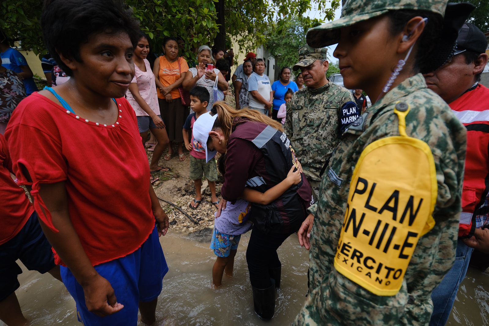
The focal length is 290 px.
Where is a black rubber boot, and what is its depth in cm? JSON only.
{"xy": [264, 301], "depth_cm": 154.8}
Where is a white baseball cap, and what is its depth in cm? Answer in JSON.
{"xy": [204, 132], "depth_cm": 147.6}
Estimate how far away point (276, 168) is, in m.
1.321
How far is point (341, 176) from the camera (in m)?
0.790
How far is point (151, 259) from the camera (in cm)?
123.0
